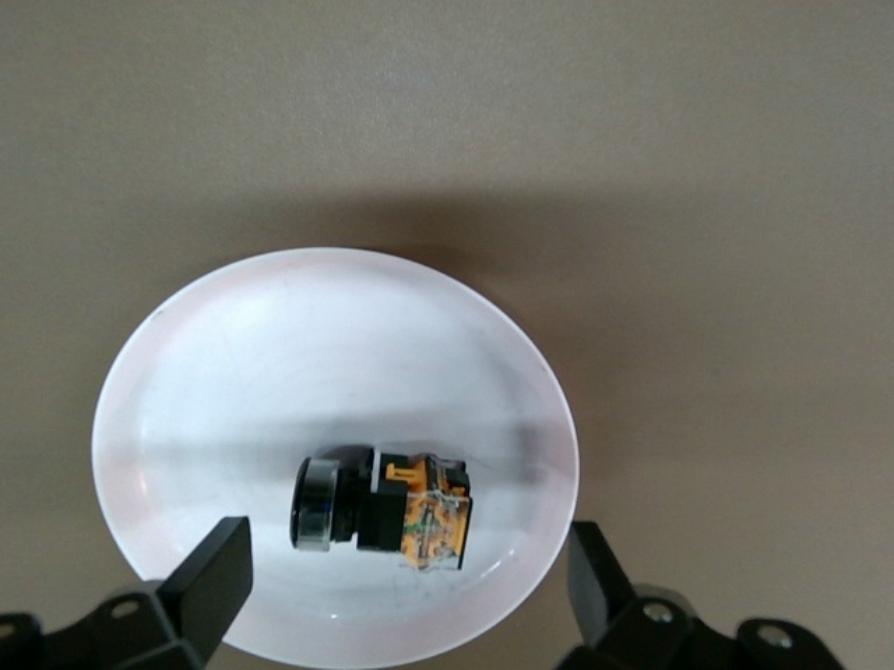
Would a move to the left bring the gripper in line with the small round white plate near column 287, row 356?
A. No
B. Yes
B.
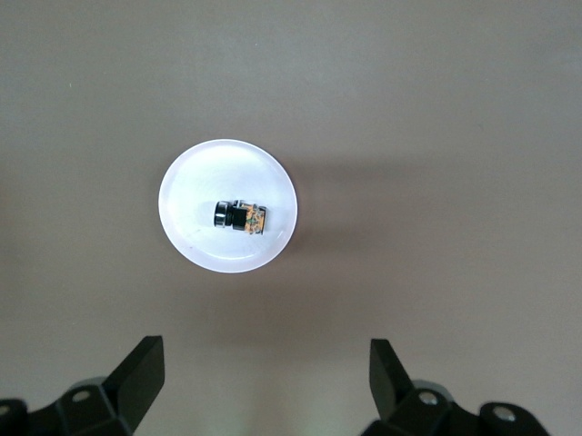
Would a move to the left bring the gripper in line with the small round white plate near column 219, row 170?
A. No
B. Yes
B.
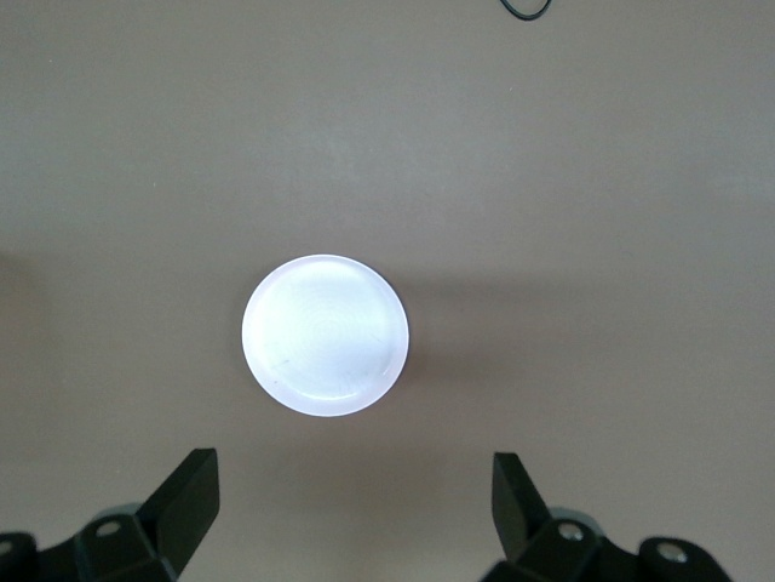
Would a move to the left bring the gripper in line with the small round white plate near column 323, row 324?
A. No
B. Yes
B.
